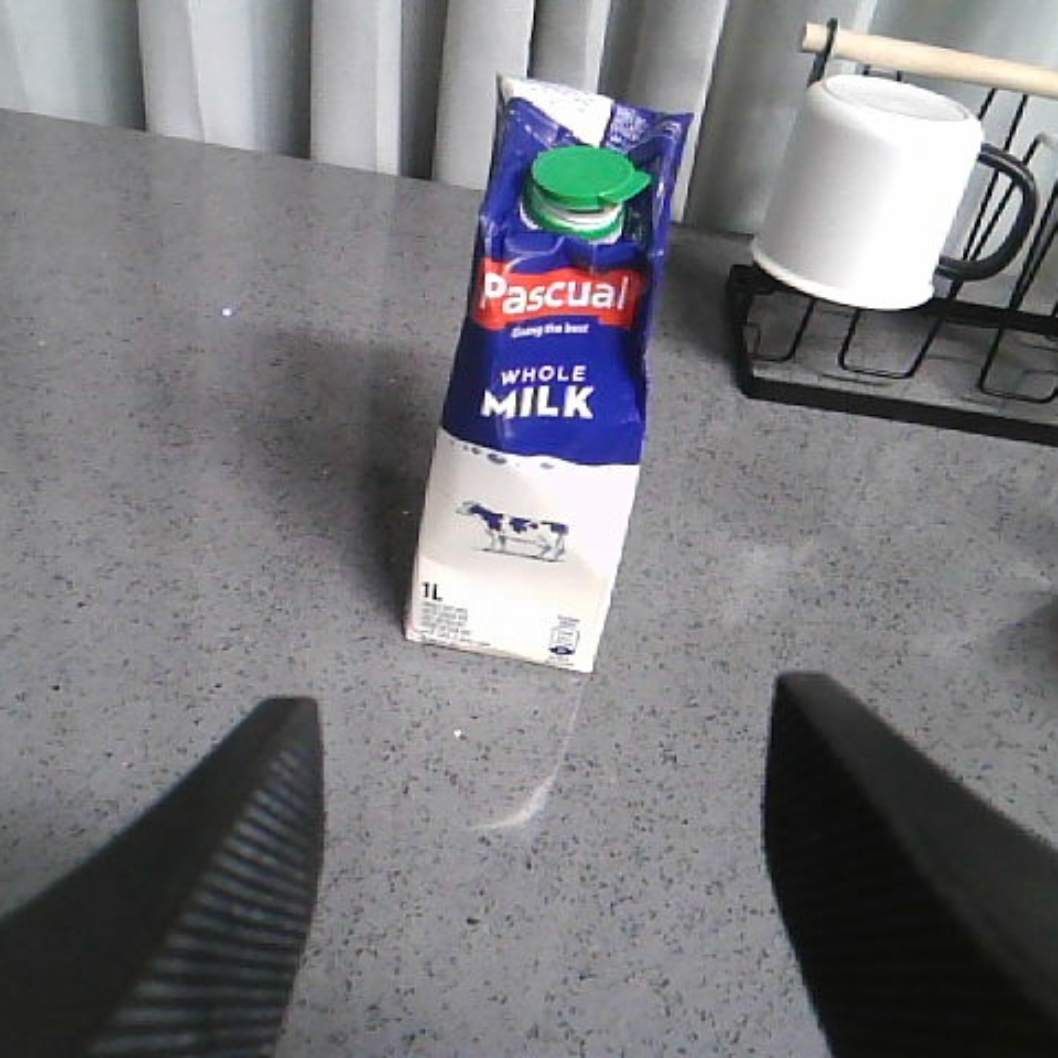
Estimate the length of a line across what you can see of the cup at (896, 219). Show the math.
Physical span ≈ 10.5 cm
Endpoints: (866, 307), (941, 95)
Span in the image = √((941 − 866)² + (307 − 95)²) = 225 px
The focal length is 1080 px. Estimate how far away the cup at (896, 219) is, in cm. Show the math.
Depth = focal length × physical span / span in the image = 1080 × 10.5 / 225 = 50.4 cm
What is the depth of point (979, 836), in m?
0.083
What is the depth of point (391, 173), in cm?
73.6
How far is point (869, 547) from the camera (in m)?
0.517
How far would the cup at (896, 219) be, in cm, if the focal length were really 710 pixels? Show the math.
Depth = focal length × physical span / span in the image = 710 × 10.5 / 225 = 33.1 cm
